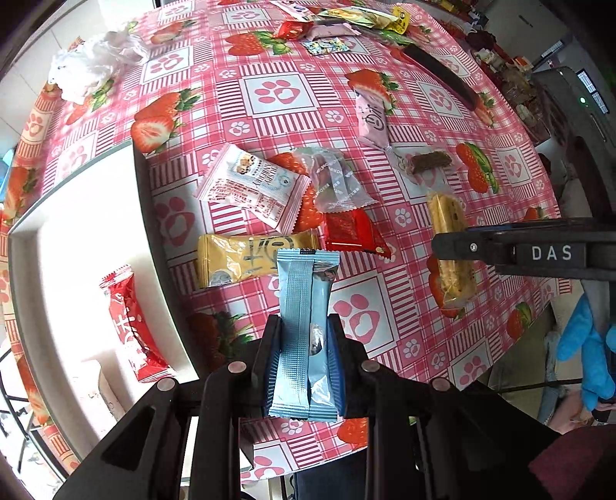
Tell me the distance from the camera to the gold packet at (246, 259). A rough figure will do. Answer: 0.16 metres
depth check: the white-and-blue packet at (252, 187) vs the pink packet at (371, 119), which is farther Answer: the pink packet
Say the depth of point (396, 78). A rough figure will do. Answer: 0.23 metres
What's farther from the viewpoint: point (300, 179) or the light blue snack packet at (302, 307)? Answer: point (300, 179)
What's the camera depth reading for the red packet at (133, 327)? A rough figure will do. Answer: 0.13 metres
Kindly provide the distance between the white-and-blue packet at (252, 187) and the red packet at (133, 327). A rough figure will do. Answer: 0.13 metres
need distance point (308, 154) to the light blue snack packet at (302, 307)
A rough figure will do. Answer: 0.13 metres
